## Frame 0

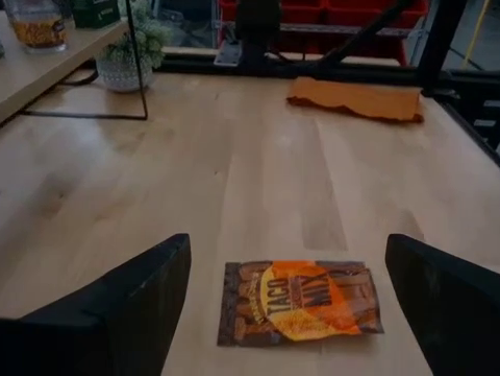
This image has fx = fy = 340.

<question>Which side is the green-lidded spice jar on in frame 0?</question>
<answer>left</answer>
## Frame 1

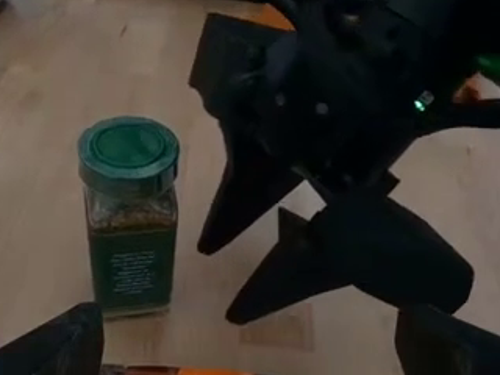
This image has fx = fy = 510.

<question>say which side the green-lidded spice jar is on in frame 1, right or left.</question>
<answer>left</answer>
